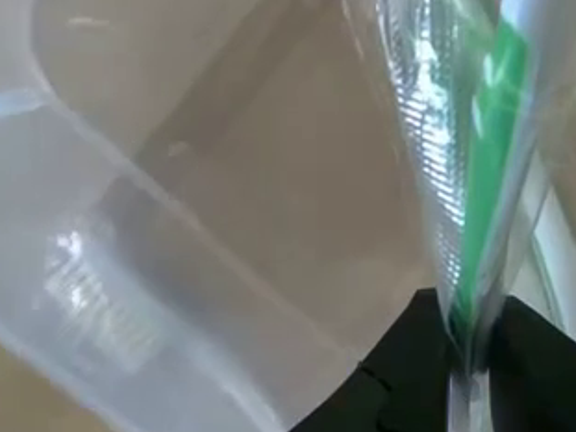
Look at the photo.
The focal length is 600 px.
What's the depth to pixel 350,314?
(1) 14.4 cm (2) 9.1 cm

(1)

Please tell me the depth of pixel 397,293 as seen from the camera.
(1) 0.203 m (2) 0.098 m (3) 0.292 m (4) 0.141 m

(4)

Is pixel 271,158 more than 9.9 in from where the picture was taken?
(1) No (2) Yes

(1)

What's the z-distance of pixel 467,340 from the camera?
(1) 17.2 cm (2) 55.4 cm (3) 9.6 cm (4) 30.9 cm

(3)

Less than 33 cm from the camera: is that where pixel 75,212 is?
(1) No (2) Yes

(2)

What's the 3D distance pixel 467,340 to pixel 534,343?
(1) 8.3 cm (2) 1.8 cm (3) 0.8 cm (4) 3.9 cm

(2)

